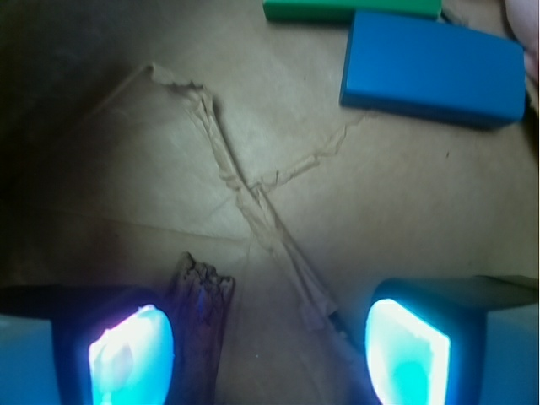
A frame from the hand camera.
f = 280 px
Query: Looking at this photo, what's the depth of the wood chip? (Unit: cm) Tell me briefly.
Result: The wood chip sits about 10.5 cm away.
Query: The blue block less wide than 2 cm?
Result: No
